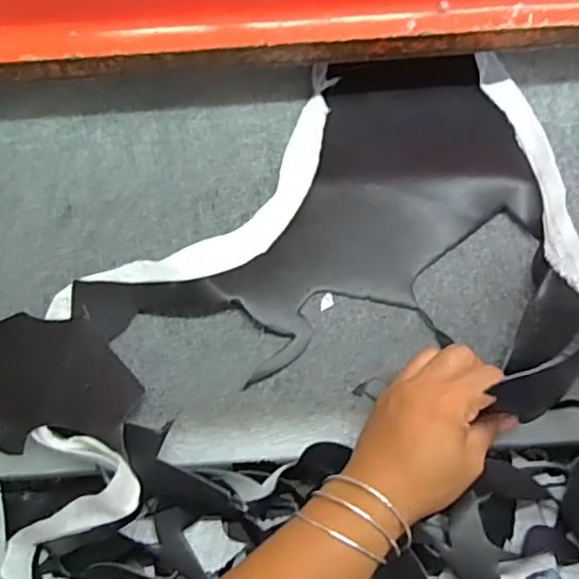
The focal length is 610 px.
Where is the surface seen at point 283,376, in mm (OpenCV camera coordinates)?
(-5, 65, 449)

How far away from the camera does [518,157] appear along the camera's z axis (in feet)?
1.675

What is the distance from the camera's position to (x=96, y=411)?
425 mm

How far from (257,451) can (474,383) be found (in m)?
0.158

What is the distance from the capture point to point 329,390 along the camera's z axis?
44.3 centimetres

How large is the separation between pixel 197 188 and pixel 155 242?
58mm

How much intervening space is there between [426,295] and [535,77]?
234 millimetres

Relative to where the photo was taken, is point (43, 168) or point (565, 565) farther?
point (43, 168)

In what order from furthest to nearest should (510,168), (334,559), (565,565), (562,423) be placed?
1. (510,168)
2. (562,423)
3. (565,565)
4. (334,559)

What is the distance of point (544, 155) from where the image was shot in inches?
19.66

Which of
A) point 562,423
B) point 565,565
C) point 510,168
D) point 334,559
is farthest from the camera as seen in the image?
point 510,168

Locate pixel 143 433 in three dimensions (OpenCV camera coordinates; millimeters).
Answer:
(-101, 100, 415)

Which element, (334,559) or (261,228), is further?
(261,228)

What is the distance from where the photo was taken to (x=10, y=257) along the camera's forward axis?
483 mm

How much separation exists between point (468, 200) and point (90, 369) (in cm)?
31.7

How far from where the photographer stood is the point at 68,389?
0.433m

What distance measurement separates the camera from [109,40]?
480mm

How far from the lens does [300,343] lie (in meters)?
0.458

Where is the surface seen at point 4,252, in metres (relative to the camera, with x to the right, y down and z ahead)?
(-0.225, -0.028, 0.486)

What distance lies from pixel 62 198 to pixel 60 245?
0.136 ft

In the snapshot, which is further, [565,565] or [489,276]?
[489,276]

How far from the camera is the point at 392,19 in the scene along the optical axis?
1.583 feet

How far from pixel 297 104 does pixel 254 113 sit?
0.038m
